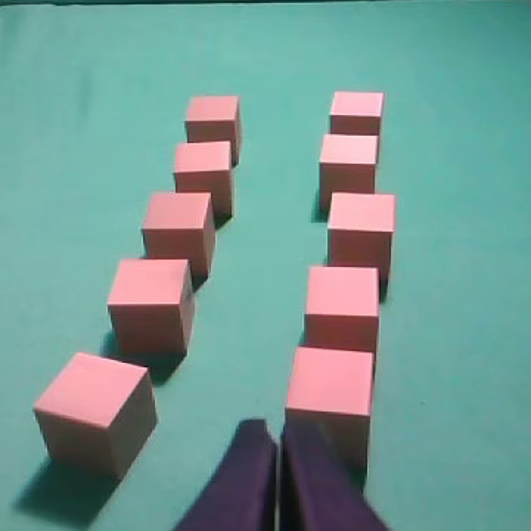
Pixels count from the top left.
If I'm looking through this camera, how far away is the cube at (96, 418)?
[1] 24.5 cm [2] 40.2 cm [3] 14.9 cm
1

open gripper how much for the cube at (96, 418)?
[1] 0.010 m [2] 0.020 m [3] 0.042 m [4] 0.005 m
3

